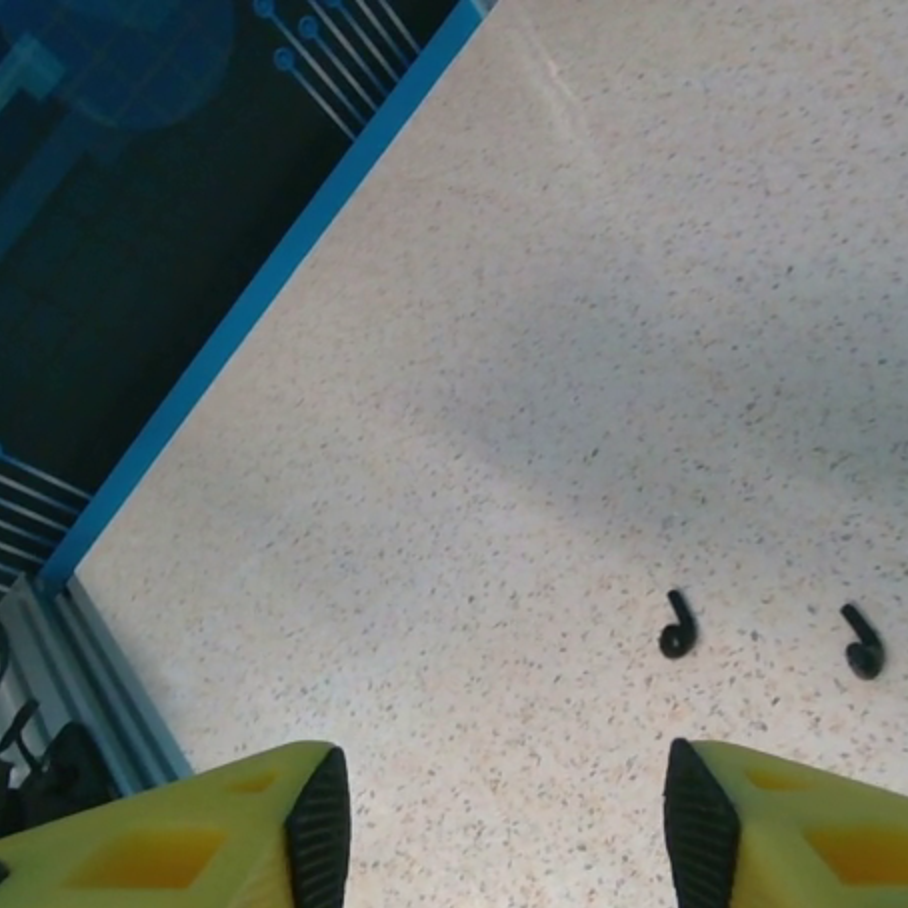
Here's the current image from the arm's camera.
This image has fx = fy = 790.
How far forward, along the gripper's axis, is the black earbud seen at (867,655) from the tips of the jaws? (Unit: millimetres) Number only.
176
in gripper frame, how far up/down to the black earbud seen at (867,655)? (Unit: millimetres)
down: 121
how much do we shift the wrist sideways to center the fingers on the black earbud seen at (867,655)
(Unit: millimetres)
right: 143
